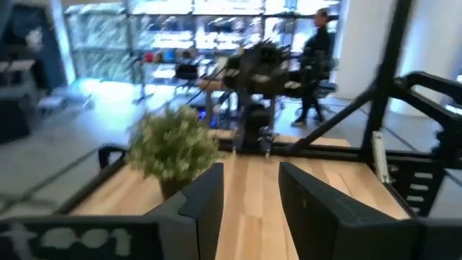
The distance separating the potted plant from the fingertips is 14in.
